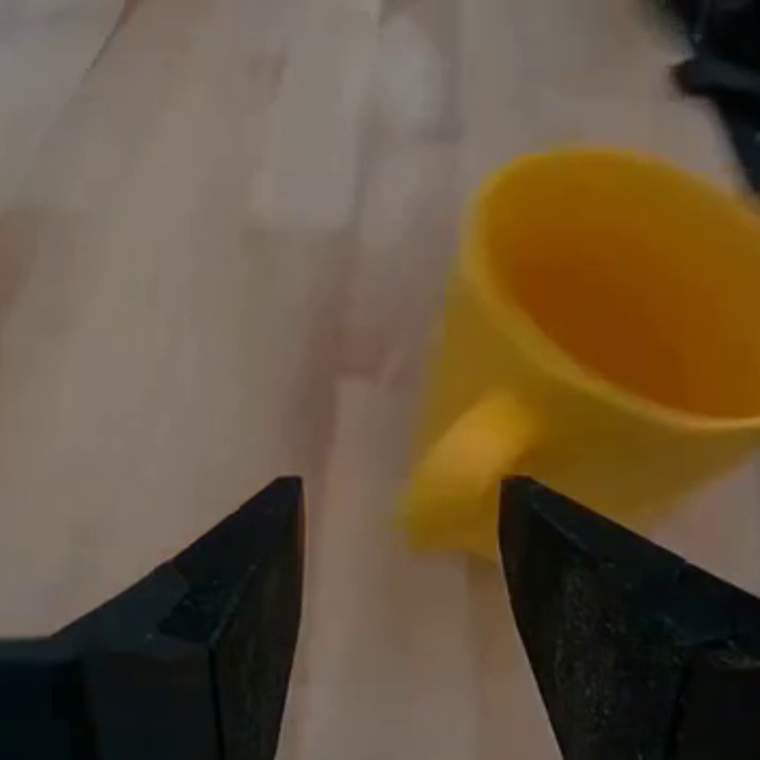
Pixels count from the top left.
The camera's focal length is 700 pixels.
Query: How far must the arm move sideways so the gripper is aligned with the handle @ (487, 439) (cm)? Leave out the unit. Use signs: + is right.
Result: 1.8
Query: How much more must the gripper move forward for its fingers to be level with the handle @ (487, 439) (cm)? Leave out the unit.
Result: 3.1
